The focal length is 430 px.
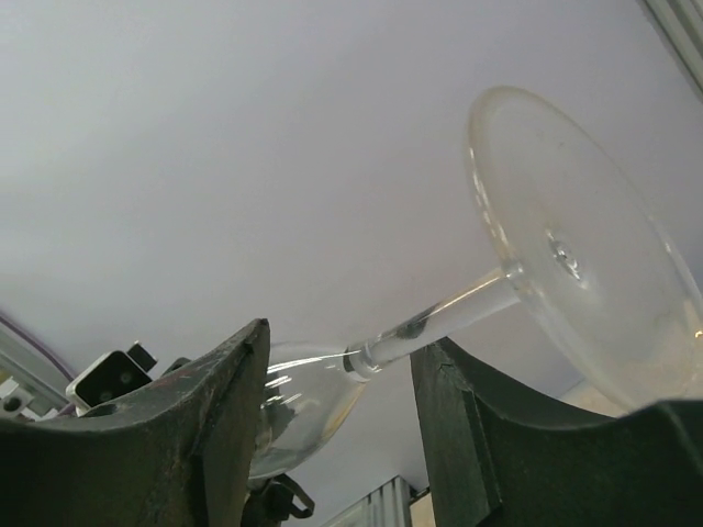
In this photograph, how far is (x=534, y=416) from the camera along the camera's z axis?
0.224ft

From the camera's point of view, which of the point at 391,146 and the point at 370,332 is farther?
the point at 370,332

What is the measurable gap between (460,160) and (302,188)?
221 millimetres

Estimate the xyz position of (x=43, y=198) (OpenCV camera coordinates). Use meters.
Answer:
(-0.447, -0.100, 0.617)

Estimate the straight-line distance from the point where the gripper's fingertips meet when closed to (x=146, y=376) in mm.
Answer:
236

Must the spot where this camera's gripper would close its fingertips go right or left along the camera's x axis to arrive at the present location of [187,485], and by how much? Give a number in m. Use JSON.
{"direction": "left", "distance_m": 0.024}

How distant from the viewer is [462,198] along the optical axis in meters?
0.607

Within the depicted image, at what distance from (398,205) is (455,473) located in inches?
21.10

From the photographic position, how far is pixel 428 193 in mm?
605

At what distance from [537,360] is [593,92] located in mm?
403

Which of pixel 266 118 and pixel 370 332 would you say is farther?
pixel 370 332

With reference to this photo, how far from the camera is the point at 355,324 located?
0.680 meters

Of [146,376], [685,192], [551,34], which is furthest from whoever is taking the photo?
[685,192]

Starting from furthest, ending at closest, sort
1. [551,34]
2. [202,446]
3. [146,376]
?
[551,34] → [146,376] → [202,446]

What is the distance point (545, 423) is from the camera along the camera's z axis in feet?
0.202

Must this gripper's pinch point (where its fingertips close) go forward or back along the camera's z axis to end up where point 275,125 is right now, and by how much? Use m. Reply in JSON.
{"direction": "forward", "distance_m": 0.422}

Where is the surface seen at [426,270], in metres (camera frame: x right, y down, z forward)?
(0.113, 0.006, 0.646)

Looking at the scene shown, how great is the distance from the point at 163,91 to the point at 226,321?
0.343 m

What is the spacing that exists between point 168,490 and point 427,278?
60.3 centimetres

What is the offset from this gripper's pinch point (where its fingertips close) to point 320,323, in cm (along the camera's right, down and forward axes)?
(-4.5, 6.9, 53.0)

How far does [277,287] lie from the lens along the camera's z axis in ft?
2.158

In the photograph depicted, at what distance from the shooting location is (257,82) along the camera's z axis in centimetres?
55.2

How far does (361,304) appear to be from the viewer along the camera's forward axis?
667mm

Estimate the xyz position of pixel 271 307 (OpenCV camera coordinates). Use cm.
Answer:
(-12.4, 6.4, 67.2)

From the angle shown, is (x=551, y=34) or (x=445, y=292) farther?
(x=445, y=292)

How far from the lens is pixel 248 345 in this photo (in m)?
0.118

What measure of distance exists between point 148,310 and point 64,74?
0.349 m
